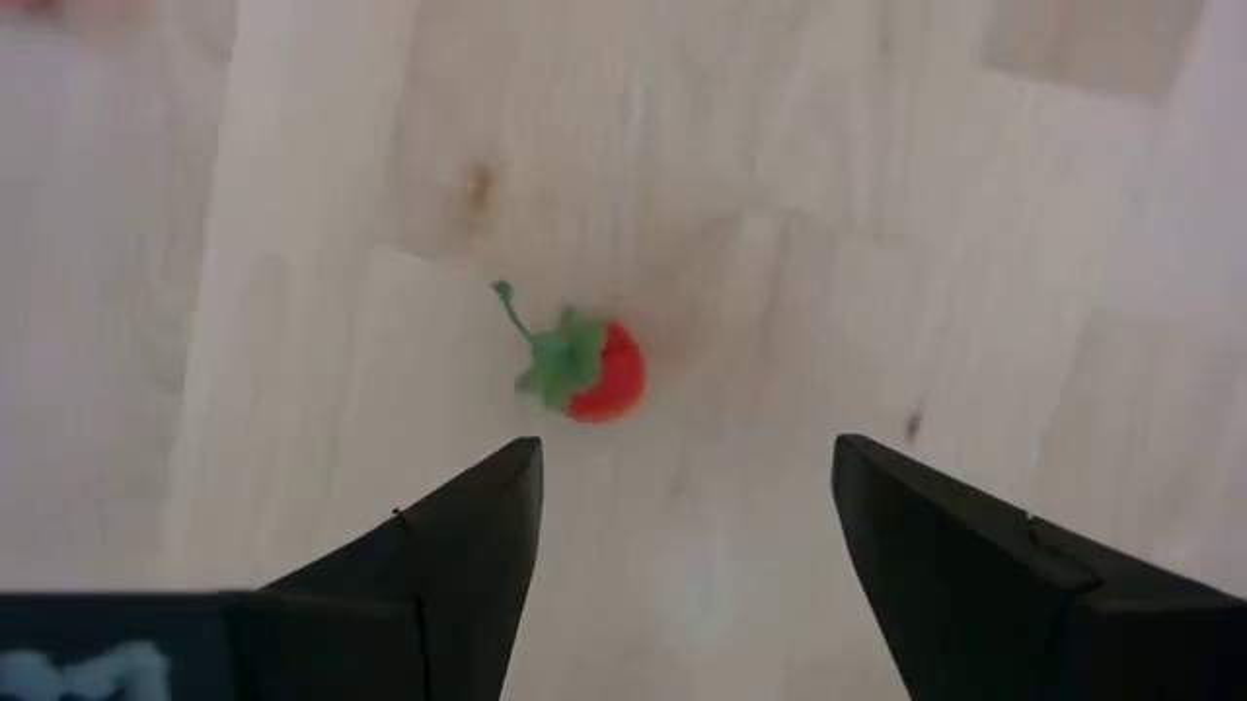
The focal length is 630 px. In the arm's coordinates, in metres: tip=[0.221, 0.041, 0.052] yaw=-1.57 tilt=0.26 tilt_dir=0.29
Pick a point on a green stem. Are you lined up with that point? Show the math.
Green stem: pixel (583, 365)
Going straight down, the gripper lands at: (683, 396)
Gap right in the image ≈ -0.026 m
Gap up in the image ≈ 0.009 m
Image right, in the arm's axes = (cos(yaw), sin(yaw)) = (cos(-1.57), sin(-1.57)) = (0.001, -1.000)
Image up, in the arm's axes = (-sin(yaw), cos(yaw)) = (1.000, 0.001)
Move = gap right · image right + gap up · image up = -0.026 · (0.001, -1.000) + 0.009 · (1.000, 0.001) = (0.009, 0.026) m
Goal = tip + move = (0.221, 0.041) + (0.009, 0.026) = (0.230, 0.067) m
Length of the move = √(0.009² + 0.026²) = 0.028 m
Lined up (within 0.02 m)? 0.028 ≥ 0.02, so no
